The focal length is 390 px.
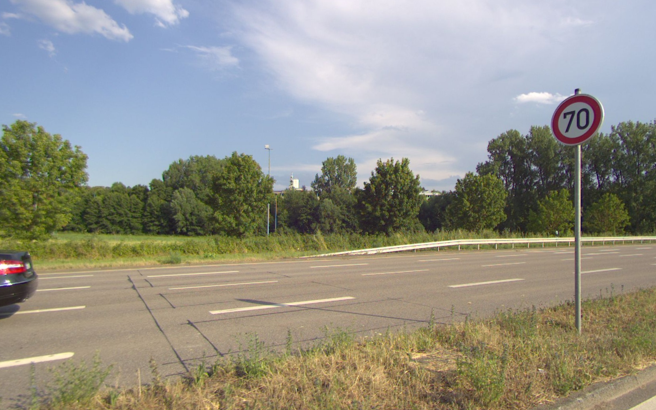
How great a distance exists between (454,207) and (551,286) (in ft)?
142

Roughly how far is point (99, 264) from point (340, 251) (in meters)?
11.5

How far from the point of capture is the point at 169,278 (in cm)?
1095

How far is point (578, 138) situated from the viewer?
4.81m

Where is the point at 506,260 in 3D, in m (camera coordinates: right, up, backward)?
(7.45, -2.24, -16.19)

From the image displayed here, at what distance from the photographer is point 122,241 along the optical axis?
67.6ft

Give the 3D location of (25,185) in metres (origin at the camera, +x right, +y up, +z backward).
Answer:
(-19.84, 1.22, -25.52)

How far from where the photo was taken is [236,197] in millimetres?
31526

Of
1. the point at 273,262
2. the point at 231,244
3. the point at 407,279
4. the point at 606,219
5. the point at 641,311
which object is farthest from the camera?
the point at 606,219

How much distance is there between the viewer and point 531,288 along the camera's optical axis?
8.69 metres

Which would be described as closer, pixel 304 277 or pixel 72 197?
pixel 304 277

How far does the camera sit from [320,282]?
983 centimetres

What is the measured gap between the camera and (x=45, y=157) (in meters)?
26.3

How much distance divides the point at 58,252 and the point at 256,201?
1615cm

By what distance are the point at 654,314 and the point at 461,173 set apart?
45.6 m

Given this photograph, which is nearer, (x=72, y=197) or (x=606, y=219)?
(x=72, y=197)

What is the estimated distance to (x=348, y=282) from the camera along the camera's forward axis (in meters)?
9.74

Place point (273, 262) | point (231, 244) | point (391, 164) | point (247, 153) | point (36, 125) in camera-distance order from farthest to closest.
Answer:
point (391, 164) > point (247, 153) > point (36, 125) > point (231, 244) > point (273, 262)

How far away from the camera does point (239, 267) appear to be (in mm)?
14189

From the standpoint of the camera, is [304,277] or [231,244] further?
[231,244]

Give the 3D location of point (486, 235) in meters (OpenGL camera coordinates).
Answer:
(11.32, -2.10, -27.85)

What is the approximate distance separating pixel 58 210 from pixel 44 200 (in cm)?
133

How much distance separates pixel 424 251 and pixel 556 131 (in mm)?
18949
